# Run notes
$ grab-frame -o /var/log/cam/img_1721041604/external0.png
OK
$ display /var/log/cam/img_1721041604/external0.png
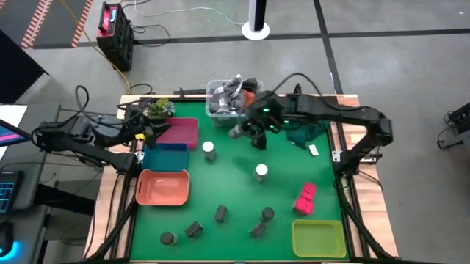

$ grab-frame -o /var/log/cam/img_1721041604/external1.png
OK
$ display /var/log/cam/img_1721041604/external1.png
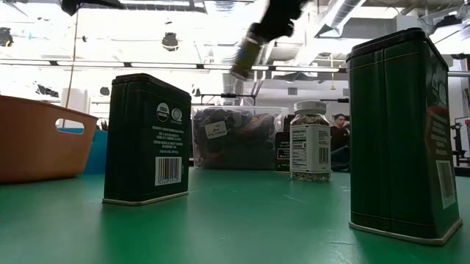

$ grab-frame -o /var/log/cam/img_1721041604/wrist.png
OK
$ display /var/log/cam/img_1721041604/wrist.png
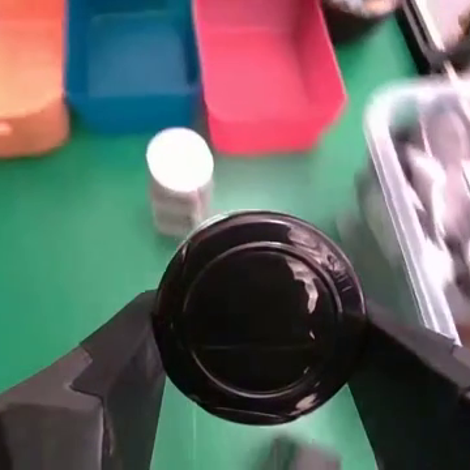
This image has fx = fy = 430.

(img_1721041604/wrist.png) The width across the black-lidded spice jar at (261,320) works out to 4.5 cm.
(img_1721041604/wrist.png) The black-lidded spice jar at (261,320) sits 8.8 cm from the camera.
